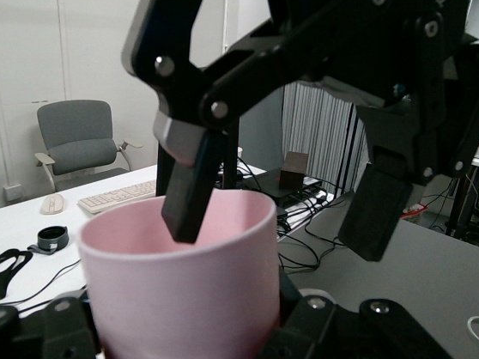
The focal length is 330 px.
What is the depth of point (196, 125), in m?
0.108
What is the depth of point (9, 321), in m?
0.106
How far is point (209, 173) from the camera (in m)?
0.114
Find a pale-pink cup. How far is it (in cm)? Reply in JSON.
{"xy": [169, 299], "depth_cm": 9.0}
